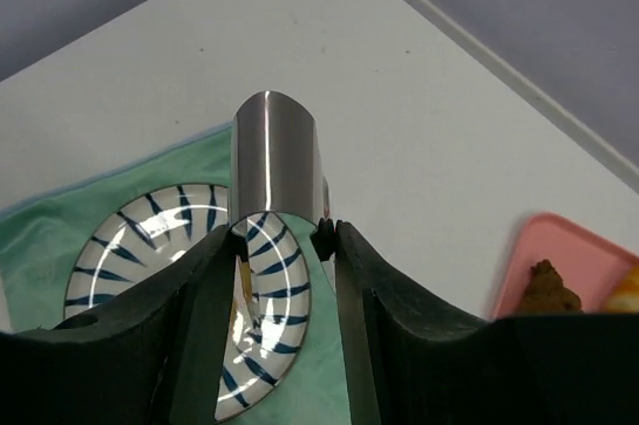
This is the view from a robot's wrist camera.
The pink tray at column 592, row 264 is positioned to the gripper's right.
